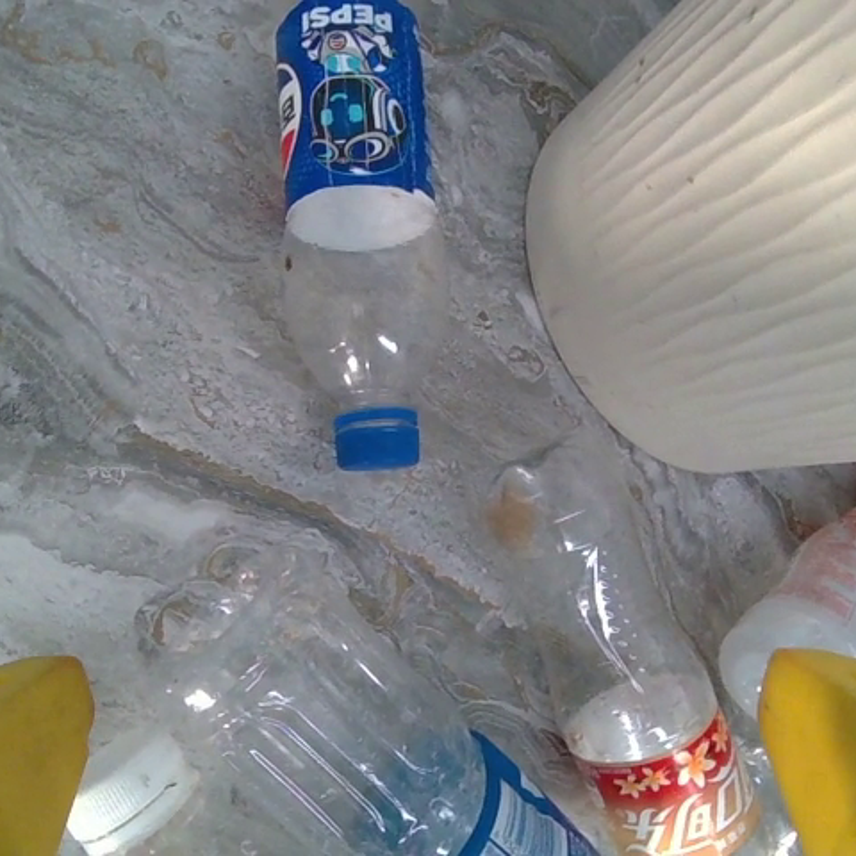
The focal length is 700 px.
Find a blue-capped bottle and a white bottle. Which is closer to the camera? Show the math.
Blue-capped bottle: at (364, 257), depth ≈ 24.7 cm
White bottle: at (840, 596), depth ≈ 32.9 cm
Comparison: 24.7 < 32.9
Closer: blue-capped bottle
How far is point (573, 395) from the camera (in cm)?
34.1
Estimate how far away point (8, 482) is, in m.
0.22
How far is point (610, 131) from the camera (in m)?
0.29
